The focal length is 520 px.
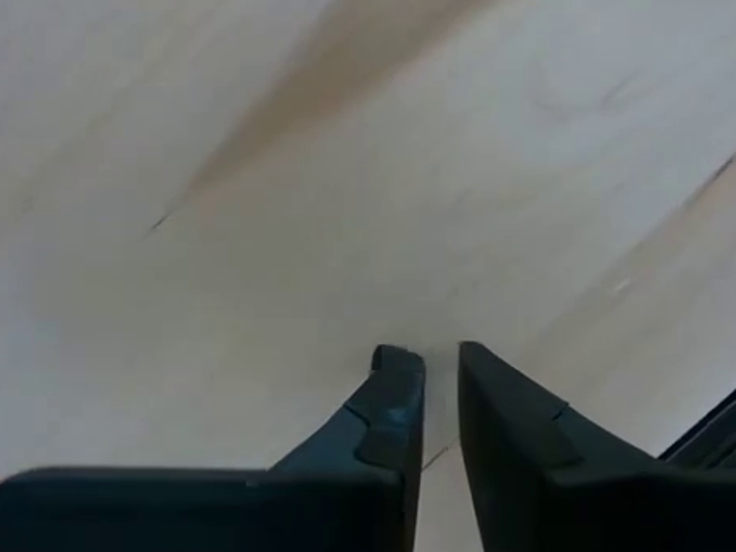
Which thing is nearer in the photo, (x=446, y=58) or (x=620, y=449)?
(x=620, y=449)

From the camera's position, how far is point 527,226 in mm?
105

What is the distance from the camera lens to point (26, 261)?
94 millimetres

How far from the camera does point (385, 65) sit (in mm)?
92

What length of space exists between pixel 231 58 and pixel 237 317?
1.83 inches

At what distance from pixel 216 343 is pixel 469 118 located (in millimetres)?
65

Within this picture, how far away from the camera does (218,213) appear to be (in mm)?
96

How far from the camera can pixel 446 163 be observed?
9.9 cm

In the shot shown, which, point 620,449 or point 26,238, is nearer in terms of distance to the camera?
point 620,449

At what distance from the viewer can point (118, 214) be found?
0.307 feet

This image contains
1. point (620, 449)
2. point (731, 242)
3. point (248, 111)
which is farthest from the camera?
point (731, 242)

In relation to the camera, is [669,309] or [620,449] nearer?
[620,449]

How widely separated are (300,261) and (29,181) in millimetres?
47

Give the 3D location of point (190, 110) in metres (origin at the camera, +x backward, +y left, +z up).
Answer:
(-0.090, 0.030, 0.028)

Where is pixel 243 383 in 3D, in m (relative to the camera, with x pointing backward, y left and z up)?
(-0.106, 0.025, -0.022)

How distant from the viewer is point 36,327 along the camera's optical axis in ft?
0.320

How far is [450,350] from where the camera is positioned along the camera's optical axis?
0.363 ft

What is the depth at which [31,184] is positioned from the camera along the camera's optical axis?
0.297 feet

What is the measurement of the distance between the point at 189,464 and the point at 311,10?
0.091 m

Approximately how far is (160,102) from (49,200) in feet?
0.084

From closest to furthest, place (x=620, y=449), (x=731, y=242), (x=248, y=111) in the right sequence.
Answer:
(x=620, y=449)
(x=248, y=111)
(x=731, y=242)

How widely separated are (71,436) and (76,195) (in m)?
0.048

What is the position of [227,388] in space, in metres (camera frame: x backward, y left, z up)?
(-0.106, 0.028, -0.023)
